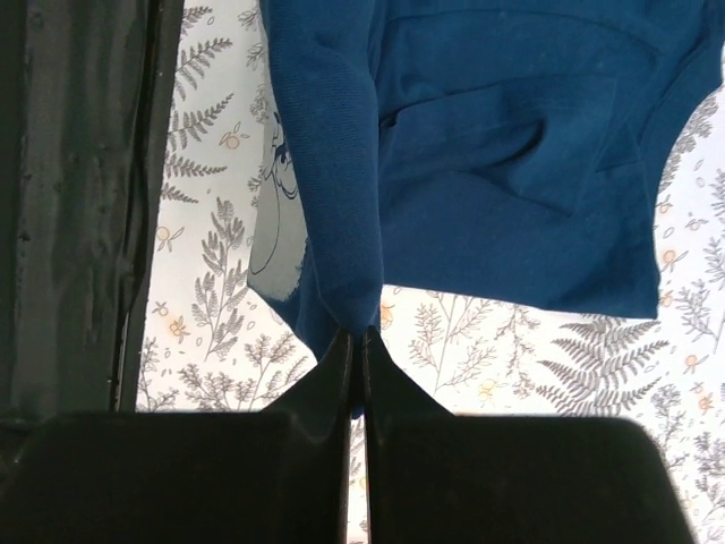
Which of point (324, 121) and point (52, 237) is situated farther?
point (52, 237)

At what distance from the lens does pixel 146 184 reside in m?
0.273

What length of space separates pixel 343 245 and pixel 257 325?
18.2 cm

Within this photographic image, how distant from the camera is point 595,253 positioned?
11.79 inches

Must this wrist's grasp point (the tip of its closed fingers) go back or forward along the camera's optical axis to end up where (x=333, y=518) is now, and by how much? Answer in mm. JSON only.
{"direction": "back", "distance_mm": 83}

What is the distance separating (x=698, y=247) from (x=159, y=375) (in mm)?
391

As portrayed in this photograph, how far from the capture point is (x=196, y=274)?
0.290 meters

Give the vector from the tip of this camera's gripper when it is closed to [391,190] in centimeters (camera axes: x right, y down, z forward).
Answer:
(1.9, -7.3, 12.8)

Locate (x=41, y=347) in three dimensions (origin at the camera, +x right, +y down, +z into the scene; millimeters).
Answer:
(-215, 47, 294)

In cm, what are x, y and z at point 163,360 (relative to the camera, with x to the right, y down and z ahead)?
(-13.6, 5.7, 30.3)

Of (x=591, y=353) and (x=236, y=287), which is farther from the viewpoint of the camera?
(x=591, y=353)

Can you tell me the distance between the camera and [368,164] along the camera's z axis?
13.7cm

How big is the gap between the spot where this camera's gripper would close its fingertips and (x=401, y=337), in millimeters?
167

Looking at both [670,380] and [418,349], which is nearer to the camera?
[418,349]

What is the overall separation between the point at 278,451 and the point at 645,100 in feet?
1.085

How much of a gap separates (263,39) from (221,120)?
53mm

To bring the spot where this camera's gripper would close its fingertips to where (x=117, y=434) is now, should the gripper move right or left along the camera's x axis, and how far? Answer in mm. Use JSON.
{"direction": "left", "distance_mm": 17}

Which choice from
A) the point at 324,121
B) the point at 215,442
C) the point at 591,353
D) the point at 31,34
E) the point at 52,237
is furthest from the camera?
the point at 591,353

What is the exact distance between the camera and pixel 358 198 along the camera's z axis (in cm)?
13.7

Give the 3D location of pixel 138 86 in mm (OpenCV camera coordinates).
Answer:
(-132, -112, 259)

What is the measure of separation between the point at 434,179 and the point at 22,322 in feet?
0.929

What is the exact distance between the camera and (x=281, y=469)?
0.116 feet

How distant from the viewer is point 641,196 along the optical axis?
0.958 feet

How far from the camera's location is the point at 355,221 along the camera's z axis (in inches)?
5.41

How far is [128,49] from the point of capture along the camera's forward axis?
0.254 metres

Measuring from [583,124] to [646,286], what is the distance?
0.395 feet

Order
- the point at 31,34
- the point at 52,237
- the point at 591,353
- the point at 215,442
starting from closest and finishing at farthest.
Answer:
the point at 215,442
the point at 31,34
the point at 52,237
the point at 591,353
